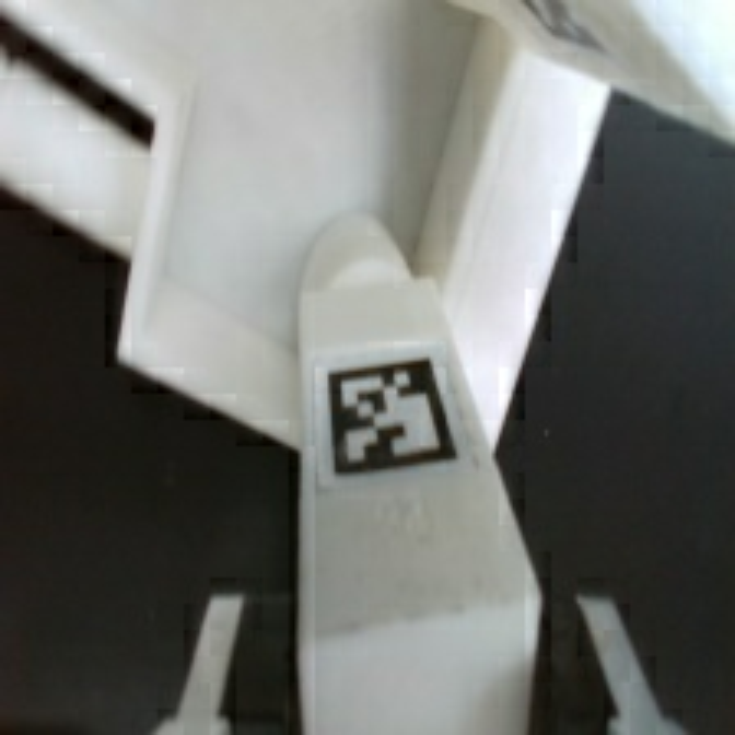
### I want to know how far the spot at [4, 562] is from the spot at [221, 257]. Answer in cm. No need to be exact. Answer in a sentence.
Measured in 3D, the distance from the spot at [4, 562] to the spot at [221, 257] is 8 cm.

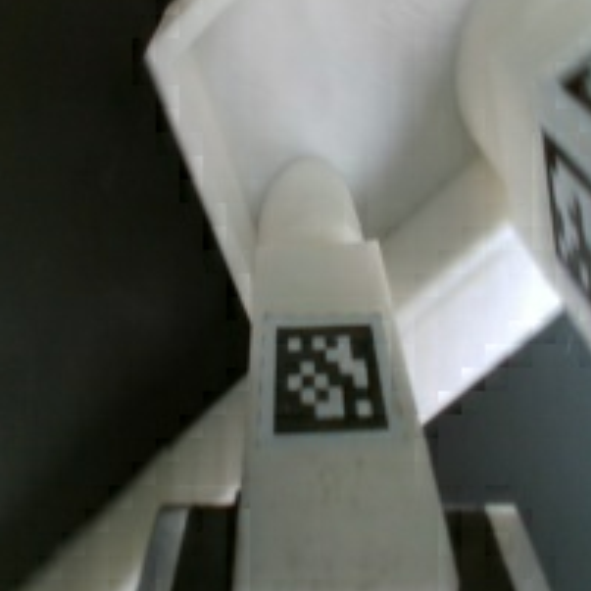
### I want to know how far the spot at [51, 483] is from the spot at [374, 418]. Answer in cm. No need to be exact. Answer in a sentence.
Measured in 3D, the distance from the spot at [51, 483] to the spot at [374, 418] is 14 cm.

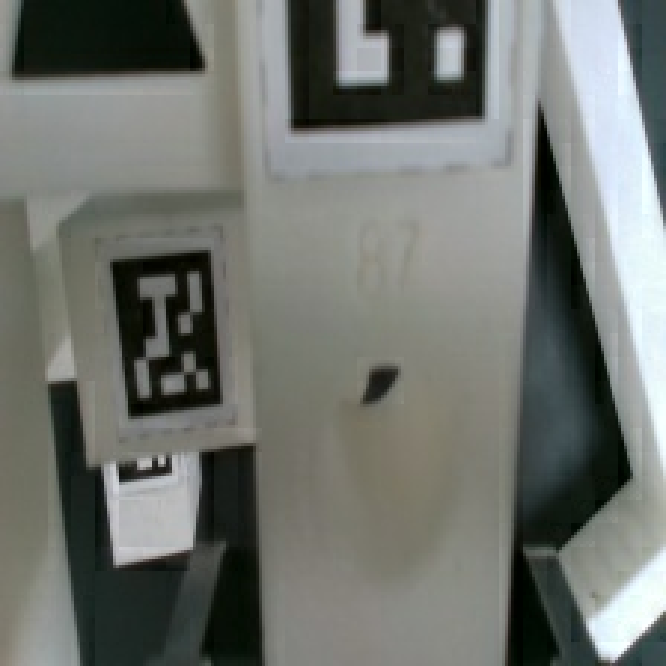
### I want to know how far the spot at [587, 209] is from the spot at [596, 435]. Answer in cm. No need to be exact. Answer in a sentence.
Measured in 3D, the distance from the spot at [587, 209] to the spot at [596, 435] is 7 cm.

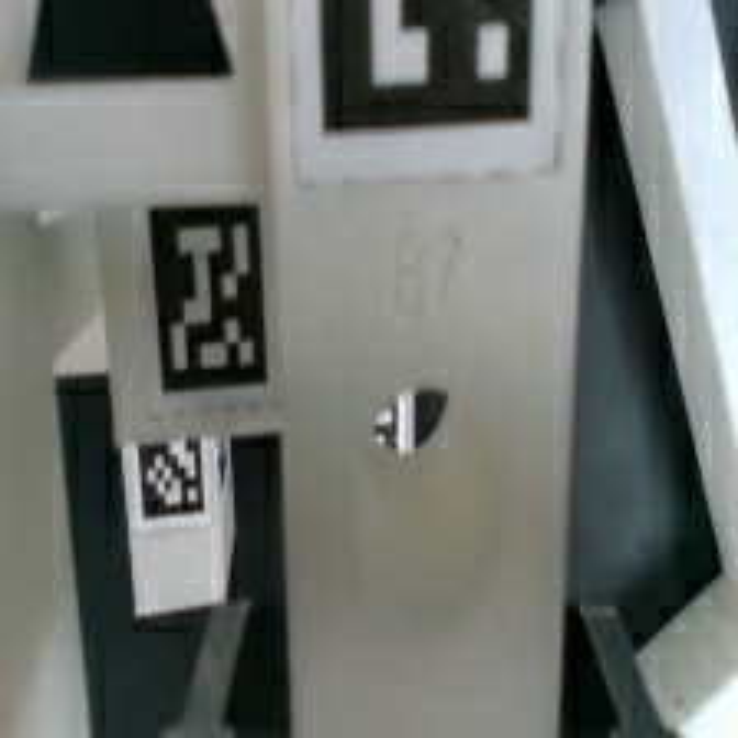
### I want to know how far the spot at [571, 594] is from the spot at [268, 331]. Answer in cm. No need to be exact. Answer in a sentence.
Measured in 3D, the distance from the spot at [571, 594] to the spot at [268, 331] is 18 cm.

